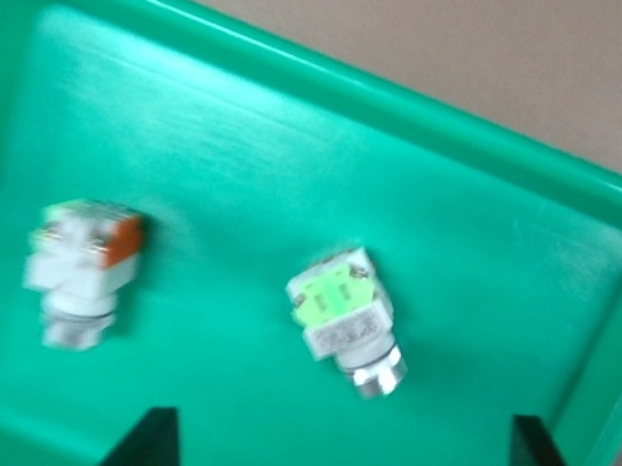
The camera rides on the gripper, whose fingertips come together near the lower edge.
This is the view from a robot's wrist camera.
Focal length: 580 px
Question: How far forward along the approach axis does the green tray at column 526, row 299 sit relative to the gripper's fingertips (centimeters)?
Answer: 12 cm

